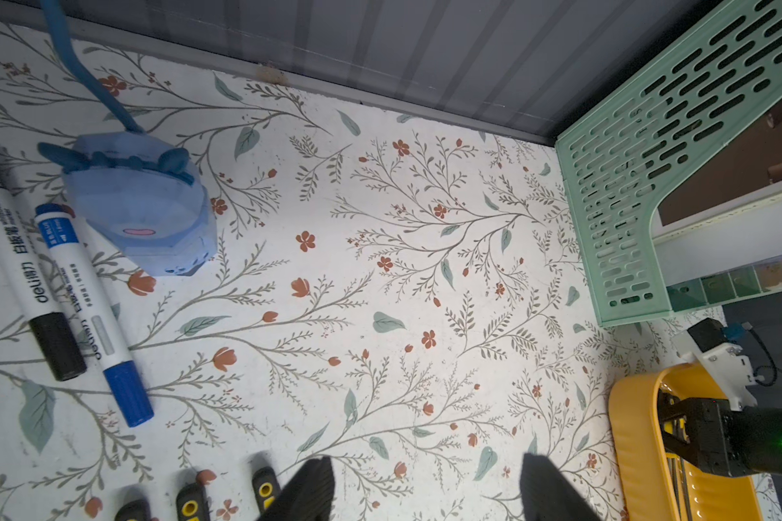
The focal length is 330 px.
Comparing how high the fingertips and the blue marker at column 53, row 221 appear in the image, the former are lower.
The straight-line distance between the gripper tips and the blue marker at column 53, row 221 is 27 cm.
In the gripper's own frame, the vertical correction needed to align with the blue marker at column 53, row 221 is 3 cm up.
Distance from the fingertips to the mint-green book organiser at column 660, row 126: 41 cm.
